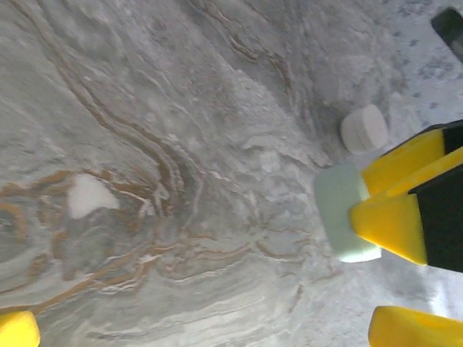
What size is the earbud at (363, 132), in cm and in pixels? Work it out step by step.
True span ≈ 4.1 cm
Edges: (355, 110), (371, 150)
Apparent span = √((371 - 355)² + (150 - 110)²) = 43 px
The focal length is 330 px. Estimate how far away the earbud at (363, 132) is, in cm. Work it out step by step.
Distance = focal length × true span / apparent span = 330 × 4.1 / 43 = 31.5 cm
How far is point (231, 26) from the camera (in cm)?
23.0
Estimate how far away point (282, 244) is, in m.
0.22
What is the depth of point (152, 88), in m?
0.17
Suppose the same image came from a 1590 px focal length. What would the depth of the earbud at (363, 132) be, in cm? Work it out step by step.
Distance = focal length × true span / apparent span = 1590 × 4.1 / 43 = 151.6 cm
